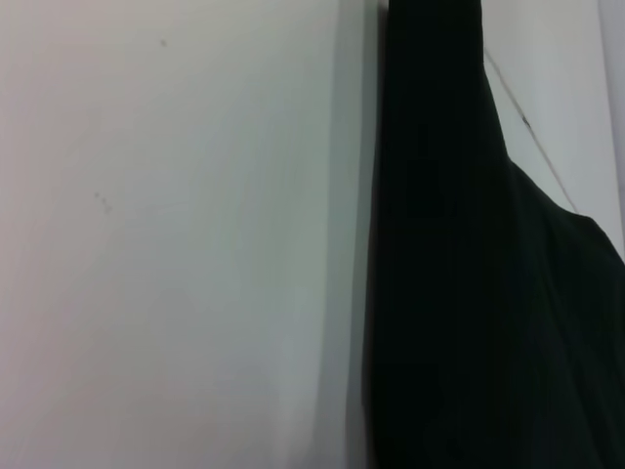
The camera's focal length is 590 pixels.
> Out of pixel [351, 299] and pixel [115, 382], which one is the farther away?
That would be pixel [351, 299].
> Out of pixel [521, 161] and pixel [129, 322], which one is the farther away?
That would be pixel [521, 161].
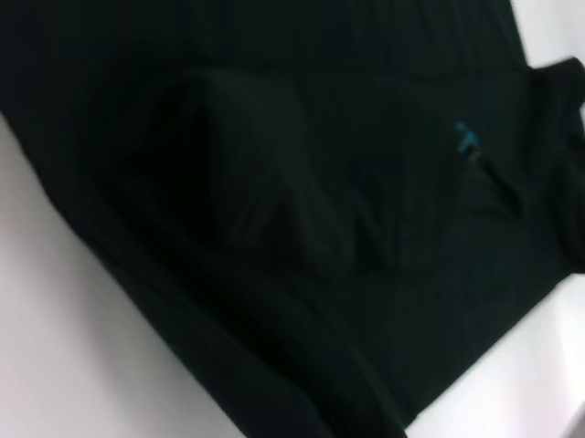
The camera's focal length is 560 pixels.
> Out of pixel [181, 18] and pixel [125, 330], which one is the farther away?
That would be pixel [181, 18].
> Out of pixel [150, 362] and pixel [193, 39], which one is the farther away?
That would be pixel [193, 39].
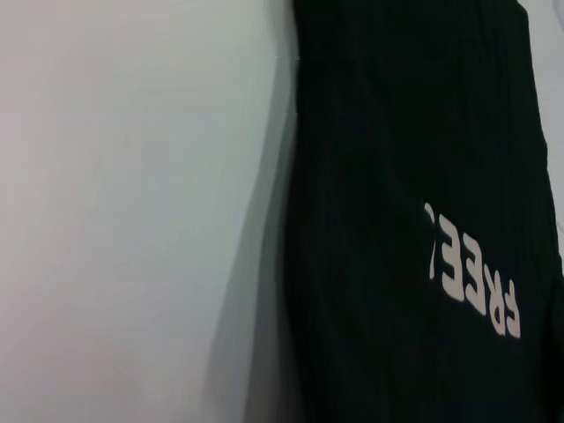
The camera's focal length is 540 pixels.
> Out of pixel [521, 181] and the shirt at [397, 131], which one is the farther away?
That would be pixel [521, 181].
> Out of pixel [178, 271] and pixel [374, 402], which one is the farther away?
That would be pixel [374, 402].
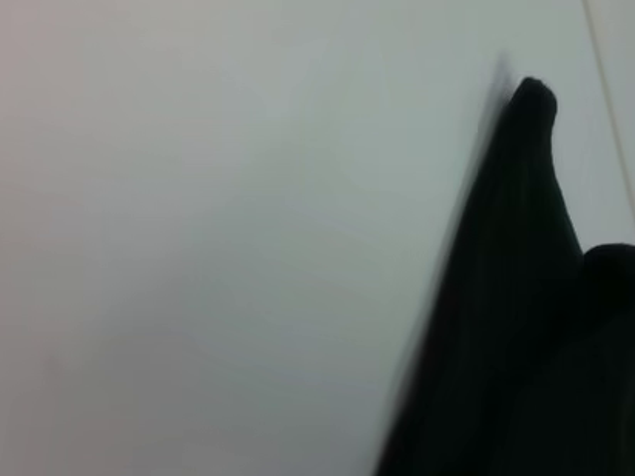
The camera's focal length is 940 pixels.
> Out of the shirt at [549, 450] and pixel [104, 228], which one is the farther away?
That would be the shirt at [549, 450].
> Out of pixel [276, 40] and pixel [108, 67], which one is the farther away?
That would be pixel [276, 40].
